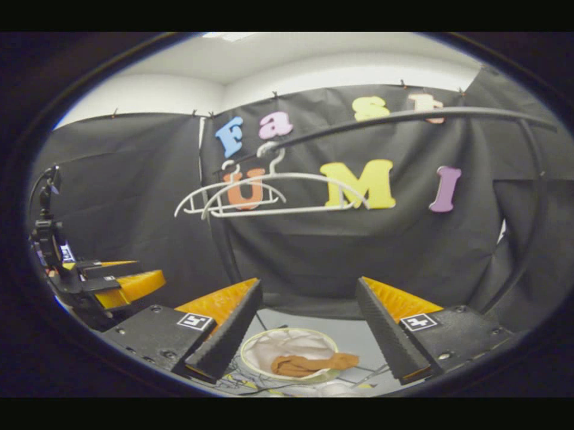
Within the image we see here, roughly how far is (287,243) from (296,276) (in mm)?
286

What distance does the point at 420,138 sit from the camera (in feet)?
1.870

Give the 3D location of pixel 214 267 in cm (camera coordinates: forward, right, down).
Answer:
(108.7, -49.6, 38.4)

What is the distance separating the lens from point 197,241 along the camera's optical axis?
1.000 metres

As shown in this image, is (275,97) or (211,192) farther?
(211,192)

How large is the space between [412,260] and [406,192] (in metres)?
0.424

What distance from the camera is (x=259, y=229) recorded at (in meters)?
1.120

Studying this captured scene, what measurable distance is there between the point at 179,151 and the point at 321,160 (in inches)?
32.13

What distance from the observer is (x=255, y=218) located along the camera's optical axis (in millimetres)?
1101

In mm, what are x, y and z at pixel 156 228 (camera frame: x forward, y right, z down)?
(935, -877, 72)

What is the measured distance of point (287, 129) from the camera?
85.8 centimetres

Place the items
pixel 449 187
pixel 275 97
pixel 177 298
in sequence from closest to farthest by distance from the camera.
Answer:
pixel 449 187
pixel 275 97
pixel 177 298

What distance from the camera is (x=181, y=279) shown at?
107.3 centimetres

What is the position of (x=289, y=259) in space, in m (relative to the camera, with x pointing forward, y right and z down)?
(1.124, 0.014, 0.319)

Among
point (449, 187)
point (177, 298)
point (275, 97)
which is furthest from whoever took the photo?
point (177, 298)

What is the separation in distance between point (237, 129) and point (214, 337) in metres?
1.182

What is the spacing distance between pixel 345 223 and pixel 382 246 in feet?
0.816

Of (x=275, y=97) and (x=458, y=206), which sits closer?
(x=458, y=206)

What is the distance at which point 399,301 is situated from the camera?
0.089 metres

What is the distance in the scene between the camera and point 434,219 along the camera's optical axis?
649 millimetres

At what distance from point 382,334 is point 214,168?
4.223 feet

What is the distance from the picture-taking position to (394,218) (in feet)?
2.493

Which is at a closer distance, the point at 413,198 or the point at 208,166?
the point at 413,198
